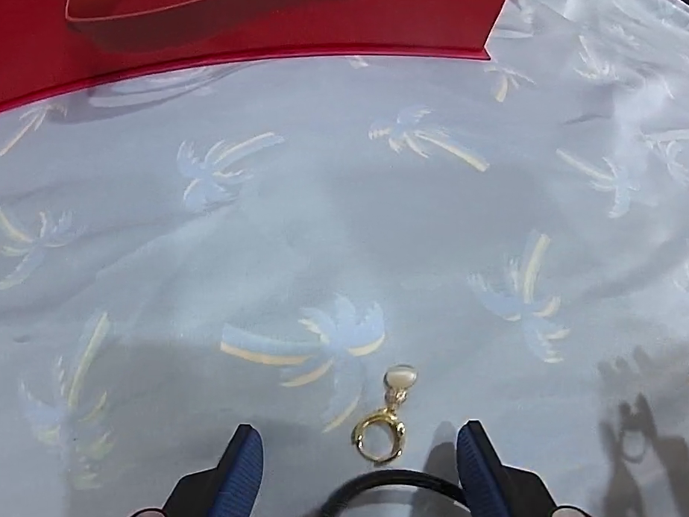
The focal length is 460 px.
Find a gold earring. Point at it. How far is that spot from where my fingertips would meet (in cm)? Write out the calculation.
Where the fingertips would meet: at (356, 431), depth ~ 13.1 cm
Gold earring: at (400, 378), depth ~ 14.0 cm
Forward = object depth - fingertip depth = 14.0 - 13.1 = 0.9 cm
Right of the fingertips ~ 1.4 cm
Down from the fingertips ~ -1.4 cm
Straight-line distance = sqrt(forward**2 + right**2 + down**2) = sqrt(0.9**2 + 1.4**2 + (-1.4)**2) = 2.2 cm
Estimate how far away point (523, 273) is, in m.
0.166
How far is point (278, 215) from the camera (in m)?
0.166
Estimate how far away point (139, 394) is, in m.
0.127
